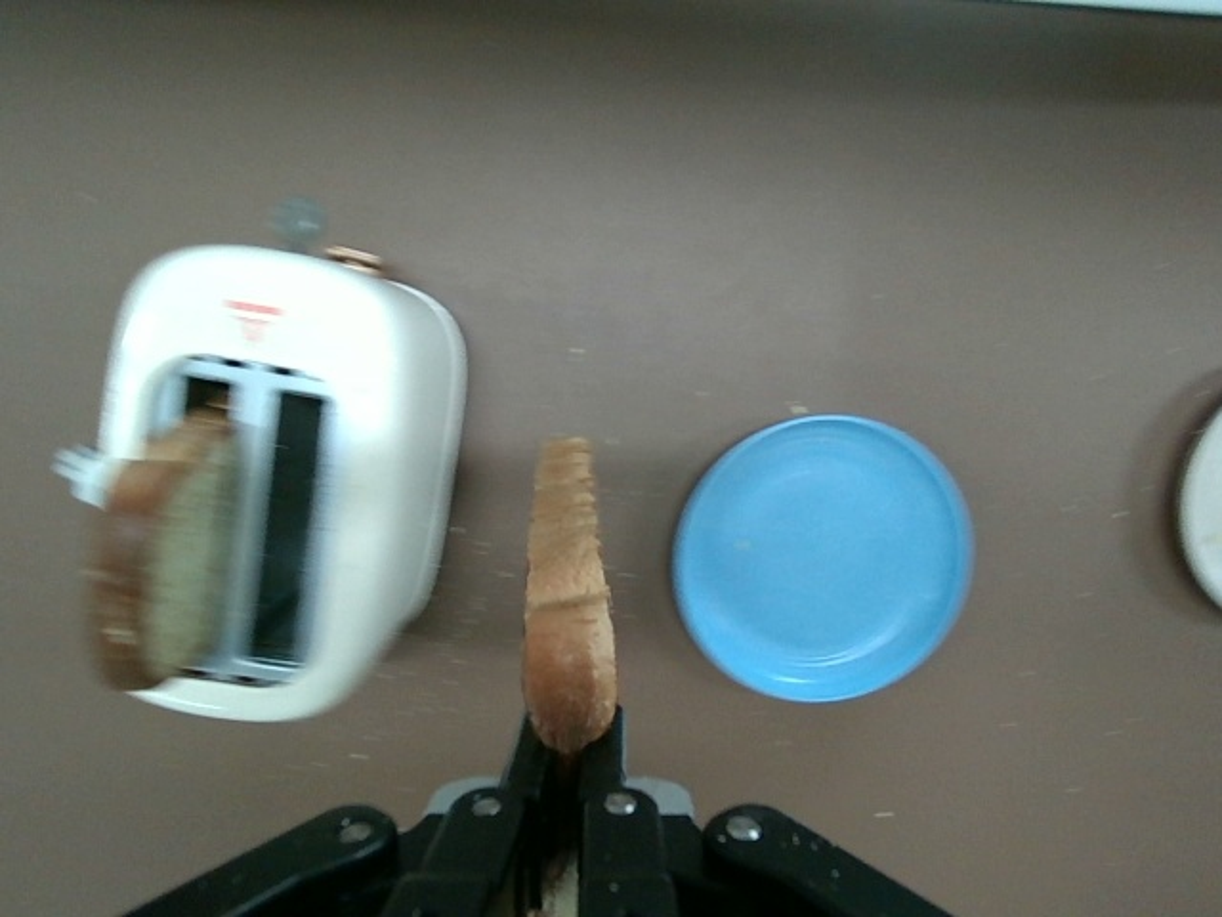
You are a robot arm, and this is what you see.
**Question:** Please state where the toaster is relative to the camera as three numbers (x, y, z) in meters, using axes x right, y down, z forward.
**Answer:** (-0.126, -0.045, 0.326)

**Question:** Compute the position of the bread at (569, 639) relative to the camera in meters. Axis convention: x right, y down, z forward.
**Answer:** (-0.009, 0.033, 0.141)

